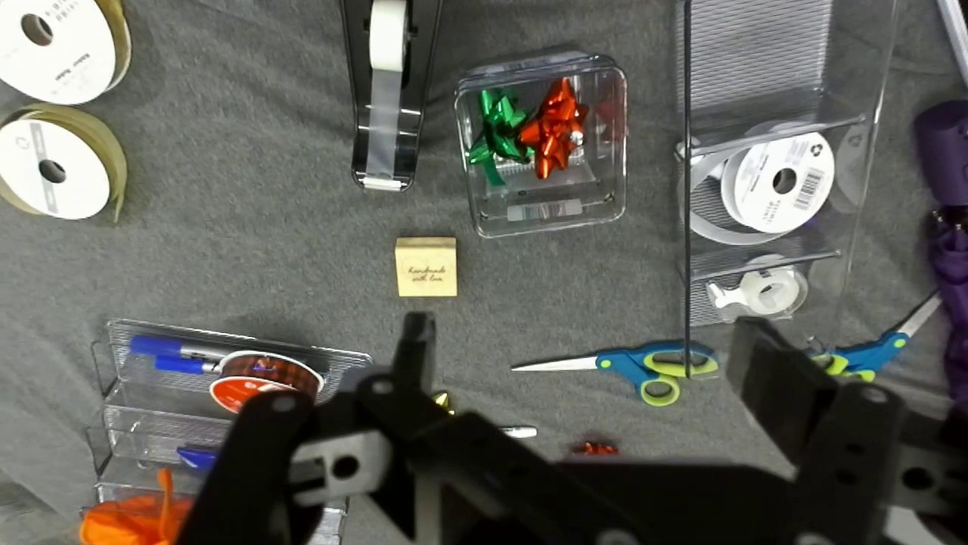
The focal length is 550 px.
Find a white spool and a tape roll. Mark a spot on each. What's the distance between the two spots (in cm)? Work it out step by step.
White spool: pixel (764, 188), depth ≈ 42.7 cm
Tape roll: pixel (755, 284), depth ≈ 50.0 cm
Difference in the image plane ≈ 8.1 cm
Depth difference = 50.0 − 42.7 = 7.3 cm
Total distance = √(difference in the image plane² + depth difference²) = √(8.1² + 7.3²) = 10.9 cm
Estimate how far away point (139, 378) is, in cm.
54.9
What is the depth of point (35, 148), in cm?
42.5
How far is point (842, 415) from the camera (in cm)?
10.3
